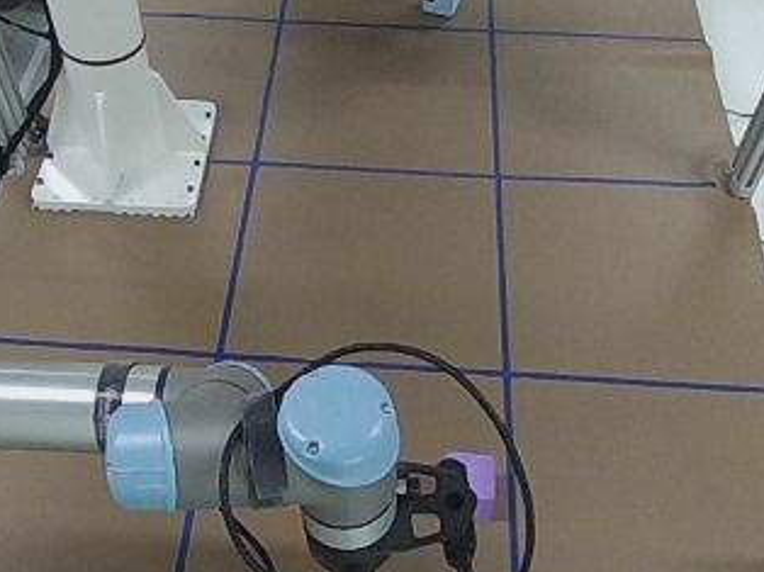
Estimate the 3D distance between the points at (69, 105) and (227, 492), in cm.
100.3
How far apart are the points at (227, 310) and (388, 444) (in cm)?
76.7
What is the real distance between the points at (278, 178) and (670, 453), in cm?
73.6
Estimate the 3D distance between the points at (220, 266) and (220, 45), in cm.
54.8
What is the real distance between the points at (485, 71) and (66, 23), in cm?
75.5
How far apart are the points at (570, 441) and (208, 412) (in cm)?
69.6
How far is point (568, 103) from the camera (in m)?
1.572
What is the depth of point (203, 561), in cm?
107.7
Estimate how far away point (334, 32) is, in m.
1.691
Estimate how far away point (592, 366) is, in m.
1.241
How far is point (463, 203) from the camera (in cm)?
142.9
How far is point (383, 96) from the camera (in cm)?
157.4
